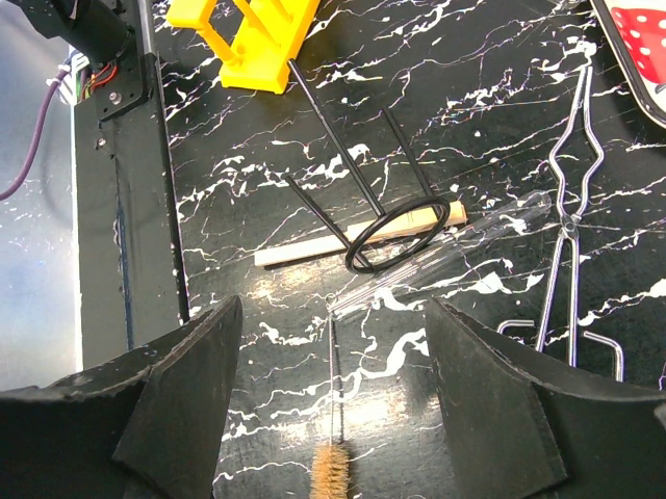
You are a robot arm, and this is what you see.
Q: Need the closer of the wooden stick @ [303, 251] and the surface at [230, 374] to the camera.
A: The surface at [230, 374].
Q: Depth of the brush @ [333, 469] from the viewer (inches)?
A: Around 11.0in.
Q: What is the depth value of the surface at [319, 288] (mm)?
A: Around 336mm.
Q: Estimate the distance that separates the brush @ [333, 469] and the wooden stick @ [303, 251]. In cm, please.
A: Around 16.5cm.
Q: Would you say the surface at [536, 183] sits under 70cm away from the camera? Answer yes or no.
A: Yes.
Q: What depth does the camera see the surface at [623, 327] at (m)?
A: Around 0.258m.
